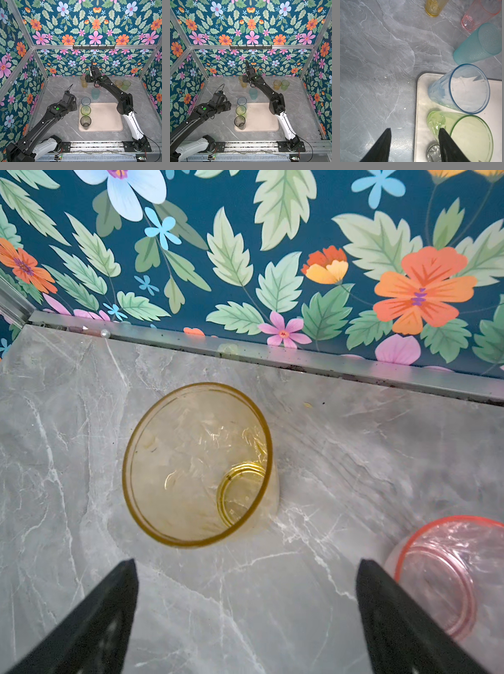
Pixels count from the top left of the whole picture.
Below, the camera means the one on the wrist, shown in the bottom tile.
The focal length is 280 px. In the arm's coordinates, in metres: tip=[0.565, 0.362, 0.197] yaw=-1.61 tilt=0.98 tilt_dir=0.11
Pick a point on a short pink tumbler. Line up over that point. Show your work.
Short pink tumbler: pixel (503, 597)
Spot straight below the gripper: (286, 575)
Offset right in the picture ~ 0.156 m
Offset up in the picture ~ -0.015 m
Picture right, in the arm's axes = (cos(yaw), sin(yaw)) = (cos(-1.61), sin(-1.61)) = (-0.039, -0.999)
Picture up, in the arm's axes = (-sin(yaw), cos(yaw)) = (0.999, -0.039)
Move = offset right * picture right + offset up * picture up = 0.156 * (-0.039, -0.999) + (-0.015) * (0.999, -0.039) = (-0.021, -0.155) m
Goal = tip + move = (0.565, 0.362) + (-0.021, -0.155) = (0.544, 0.207) m
Distance to move = sqrt((-0.021)**2 + (-0.155)**2) = 0.156 m
Already lined up (within 0.02 m)? 0.156 >= 0.02, so no
